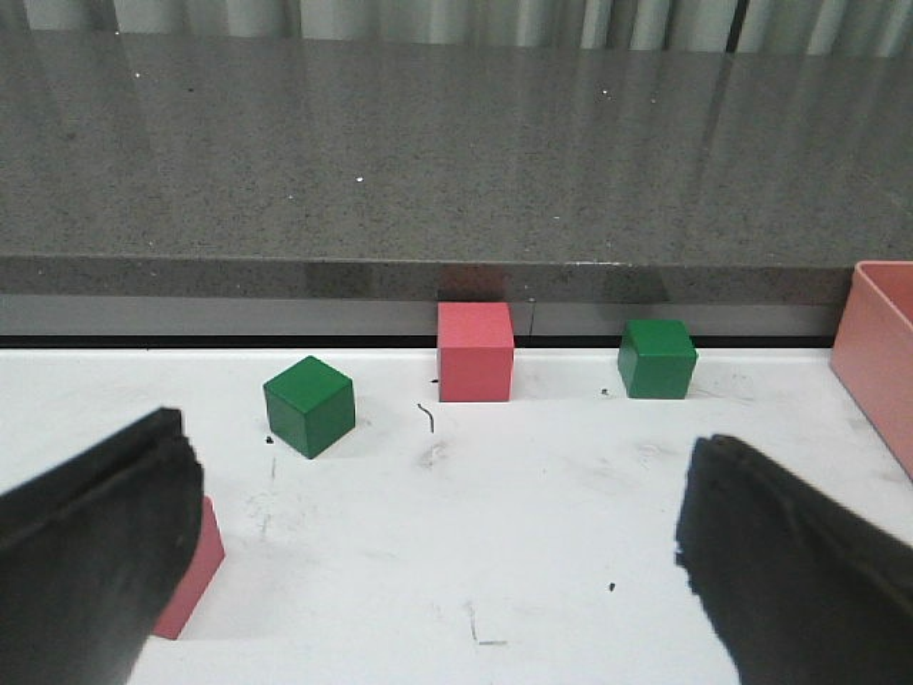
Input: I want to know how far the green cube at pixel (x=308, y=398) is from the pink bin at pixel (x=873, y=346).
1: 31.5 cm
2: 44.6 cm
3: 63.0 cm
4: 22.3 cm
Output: 2
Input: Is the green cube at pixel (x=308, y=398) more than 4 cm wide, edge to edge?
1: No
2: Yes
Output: 2
